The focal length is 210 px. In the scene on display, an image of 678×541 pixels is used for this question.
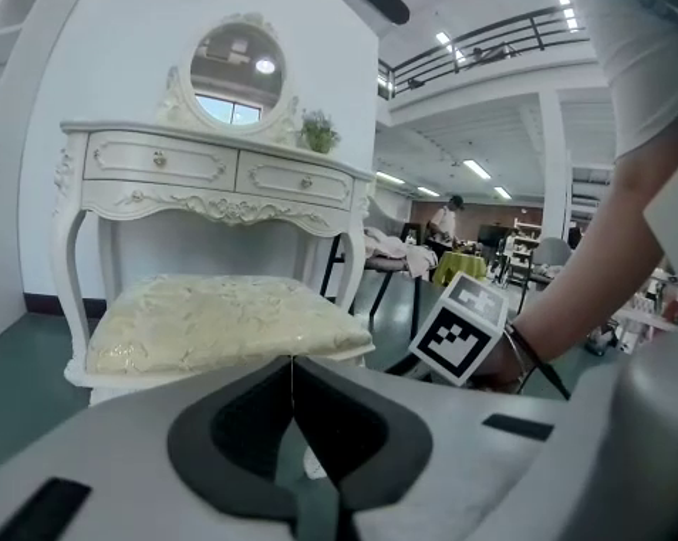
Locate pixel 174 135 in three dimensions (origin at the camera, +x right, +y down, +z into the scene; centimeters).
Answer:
(-38.0, -32.4, 35.5)

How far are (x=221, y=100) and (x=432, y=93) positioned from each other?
10.964 feet

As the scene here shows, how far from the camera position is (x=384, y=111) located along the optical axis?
125.52 inches

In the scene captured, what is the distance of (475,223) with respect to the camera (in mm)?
7178

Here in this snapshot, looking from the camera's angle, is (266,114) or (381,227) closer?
(266,114)

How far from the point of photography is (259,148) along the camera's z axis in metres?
0.500

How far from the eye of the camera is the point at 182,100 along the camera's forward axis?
568 millimetres

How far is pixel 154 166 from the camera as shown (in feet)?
1.148

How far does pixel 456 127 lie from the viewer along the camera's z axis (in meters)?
3.232

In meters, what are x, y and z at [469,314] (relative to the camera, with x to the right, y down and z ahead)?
(0.122, 0.041, 0.192)

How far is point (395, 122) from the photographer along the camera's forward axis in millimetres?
3268

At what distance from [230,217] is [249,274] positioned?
534 mm

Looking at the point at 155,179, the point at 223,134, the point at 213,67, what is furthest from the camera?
the point at 213,67

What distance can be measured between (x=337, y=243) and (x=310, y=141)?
0.516 m

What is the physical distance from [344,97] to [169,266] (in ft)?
4.386

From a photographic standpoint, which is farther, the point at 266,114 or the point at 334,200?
the point at 266,114

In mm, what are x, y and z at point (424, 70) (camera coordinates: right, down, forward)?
(1703, -3448, 2885)

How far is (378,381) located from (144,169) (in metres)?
0.592

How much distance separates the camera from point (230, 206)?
1.653 ft

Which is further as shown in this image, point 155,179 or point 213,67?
point 213,67

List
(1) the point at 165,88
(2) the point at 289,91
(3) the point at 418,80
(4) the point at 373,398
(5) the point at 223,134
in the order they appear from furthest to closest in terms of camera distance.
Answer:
1. (3) the point at 418,80
2. (2) the point at 289,91
3. (1) the point at 165,88
4. (5) the point at 223,134
5. (4) the point at 373,398

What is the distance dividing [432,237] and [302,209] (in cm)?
352.4

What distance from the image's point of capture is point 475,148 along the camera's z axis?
13.123ft
